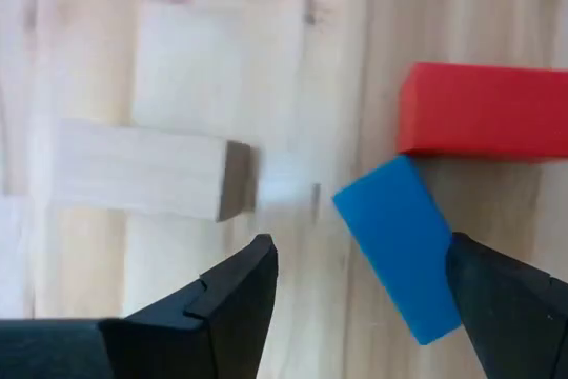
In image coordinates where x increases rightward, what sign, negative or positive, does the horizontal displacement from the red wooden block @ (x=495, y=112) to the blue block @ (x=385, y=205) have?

Negative

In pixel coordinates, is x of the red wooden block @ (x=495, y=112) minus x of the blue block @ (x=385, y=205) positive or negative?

Positive

